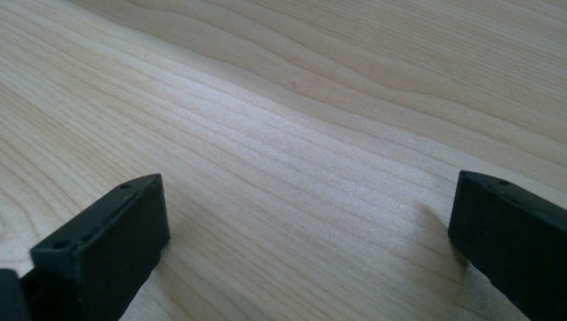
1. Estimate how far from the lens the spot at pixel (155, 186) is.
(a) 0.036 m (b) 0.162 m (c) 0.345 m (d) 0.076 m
(d)
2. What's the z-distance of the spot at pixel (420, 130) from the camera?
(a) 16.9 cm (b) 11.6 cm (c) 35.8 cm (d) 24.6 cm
(b)
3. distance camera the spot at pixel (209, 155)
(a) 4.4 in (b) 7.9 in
(a)
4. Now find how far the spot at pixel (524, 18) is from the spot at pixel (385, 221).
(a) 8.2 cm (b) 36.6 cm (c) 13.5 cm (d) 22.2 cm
(c)
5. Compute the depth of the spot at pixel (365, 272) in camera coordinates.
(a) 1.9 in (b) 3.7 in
(b)
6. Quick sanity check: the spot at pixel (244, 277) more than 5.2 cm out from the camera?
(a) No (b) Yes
(b)
